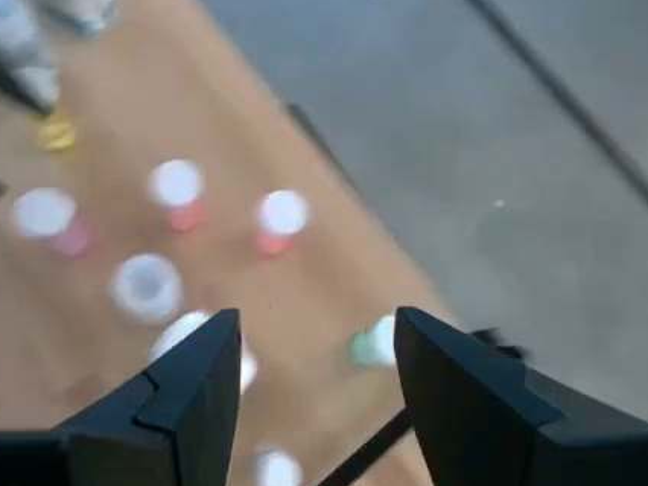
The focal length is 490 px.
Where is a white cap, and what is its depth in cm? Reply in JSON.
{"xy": [44, 209], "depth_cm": 26.9}
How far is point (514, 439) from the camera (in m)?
0.062
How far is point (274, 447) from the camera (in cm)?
30.3
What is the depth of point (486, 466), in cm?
6.9
